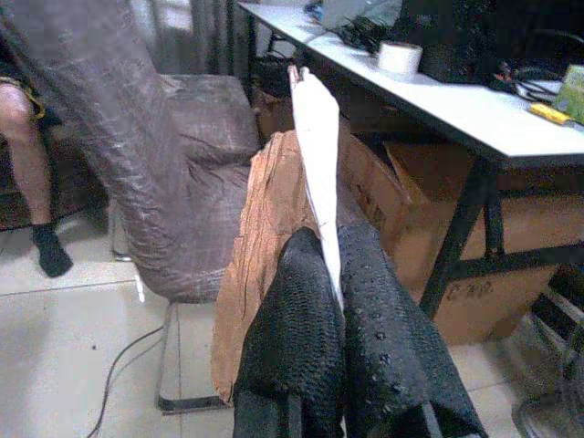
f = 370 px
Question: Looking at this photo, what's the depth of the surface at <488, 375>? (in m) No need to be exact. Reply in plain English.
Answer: The camera is separated from the surface at <488, 375> by 1.03 meters.

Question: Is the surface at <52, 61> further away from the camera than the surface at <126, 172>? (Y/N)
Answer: N.

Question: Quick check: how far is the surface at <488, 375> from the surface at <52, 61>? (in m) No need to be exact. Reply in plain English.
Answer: Taking depth into account, the surface at <488, 375> and the surface at <52, 61> are 1.19 meters apart.

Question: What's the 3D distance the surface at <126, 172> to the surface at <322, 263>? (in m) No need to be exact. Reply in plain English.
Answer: In the real scene, the surface at <126, 172> and the surface at <322, 263> are separated by 0.52 meters, point to point.

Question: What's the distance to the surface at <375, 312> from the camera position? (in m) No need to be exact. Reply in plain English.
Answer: The camera is separated from the surface at <375, 312> by 0.06 meters.

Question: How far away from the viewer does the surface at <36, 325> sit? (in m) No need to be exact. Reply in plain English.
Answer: The distance between the lens and the surface at <36, 325> is 1.00 meters.

